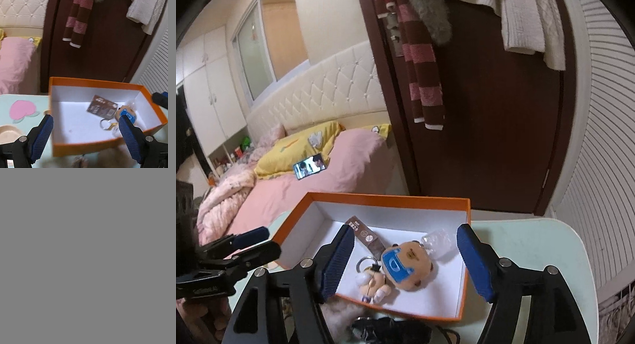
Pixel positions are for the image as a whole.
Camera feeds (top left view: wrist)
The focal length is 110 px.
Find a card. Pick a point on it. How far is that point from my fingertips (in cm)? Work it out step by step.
Where the fingertips would meet: at (84, 116), depth ≈ 13.1 cm
Card: at (101, 106), depth ≈ 22.0 cm
Ahead = object depth − fingertip depth = 22.0 − 13.1 = 8.9 cm
Right of the fingertips ≈ 3.3 cm
Down from the fingertips ≈ 0.4 cm
Straight-line distance = √(ahead² + right² + down²) = √(8.9² + 3.3² + 0.4²) = 9.5 cm
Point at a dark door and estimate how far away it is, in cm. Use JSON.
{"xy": [104, 39], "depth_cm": 71.8}
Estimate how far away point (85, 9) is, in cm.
48.8
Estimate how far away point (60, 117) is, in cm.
21.2
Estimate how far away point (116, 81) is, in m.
0.995
